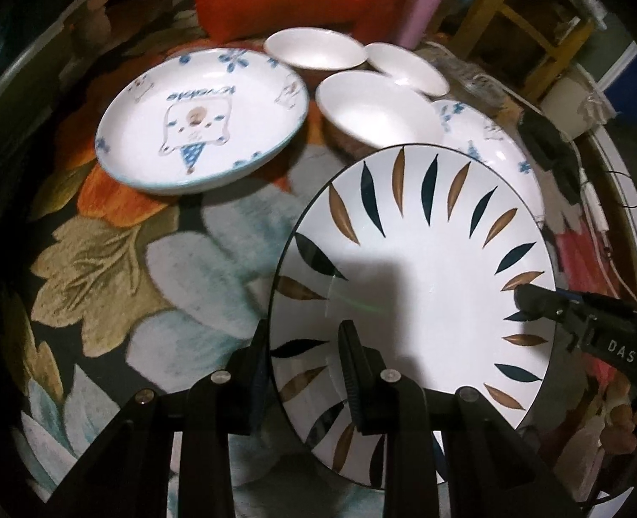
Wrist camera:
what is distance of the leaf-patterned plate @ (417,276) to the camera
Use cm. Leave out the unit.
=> 14.7
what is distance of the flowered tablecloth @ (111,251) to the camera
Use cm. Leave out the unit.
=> 15.4
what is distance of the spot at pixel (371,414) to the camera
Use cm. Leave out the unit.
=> 6.7
